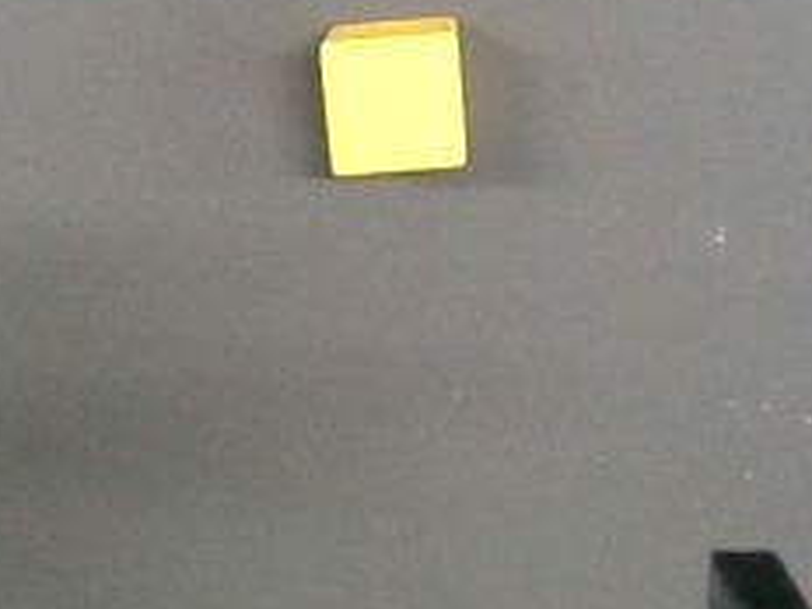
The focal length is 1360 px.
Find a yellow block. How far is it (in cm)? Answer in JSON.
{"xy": [390, 71], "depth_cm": 49.5}
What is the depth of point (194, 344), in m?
0.57
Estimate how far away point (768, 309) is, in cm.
55.6
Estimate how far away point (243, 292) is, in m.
0.56
